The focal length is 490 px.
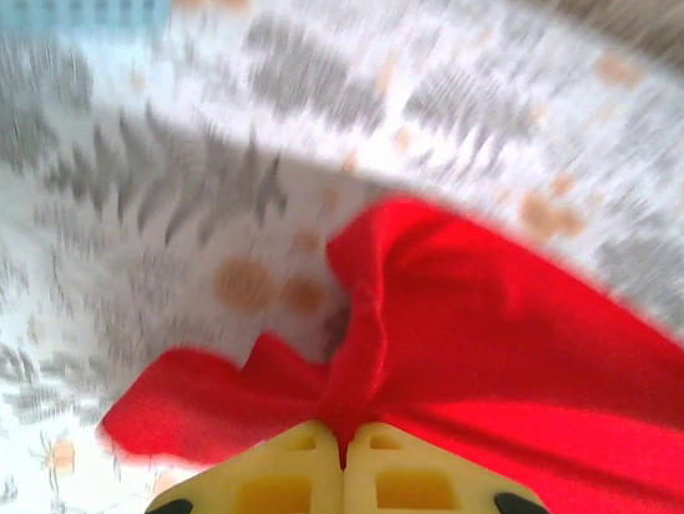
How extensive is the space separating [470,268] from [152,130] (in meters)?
0.241

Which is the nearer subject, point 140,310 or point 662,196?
point 140,310

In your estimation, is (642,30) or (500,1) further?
(642,30)

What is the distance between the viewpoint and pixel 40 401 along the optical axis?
0.257m

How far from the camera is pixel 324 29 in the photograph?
419mm

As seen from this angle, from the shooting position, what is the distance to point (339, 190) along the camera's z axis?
1.238ft

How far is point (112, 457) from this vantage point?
0.867ft

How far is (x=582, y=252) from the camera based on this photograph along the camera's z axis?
474 mm

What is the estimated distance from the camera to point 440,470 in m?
0.070

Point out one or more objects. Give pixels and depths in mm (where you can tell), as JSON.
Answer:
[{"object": "flowered table", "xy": [118, 251], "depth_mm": 297}, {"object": "t-shirt", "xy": [516, 377]}]

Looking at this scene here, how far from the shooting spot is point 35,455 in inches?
9.82

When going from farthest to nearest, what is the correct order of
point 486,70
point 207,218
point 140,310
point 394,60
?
point 486,70 → point 394,60 → point 207,218 → point 140,310

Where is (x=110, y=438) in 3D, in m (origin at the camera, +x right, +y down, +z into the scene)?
(-0.128, 0.100, 0.262)

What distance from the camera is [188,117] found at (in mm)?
342

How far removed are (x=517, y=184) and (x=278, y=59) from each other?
0.810 ft

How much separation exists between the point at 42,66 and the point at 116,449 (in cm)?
24.5

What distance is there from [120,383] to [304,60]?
28.3cm

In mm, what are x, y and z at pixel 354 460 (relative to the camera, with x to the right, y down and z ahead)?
(2, 31, 73)
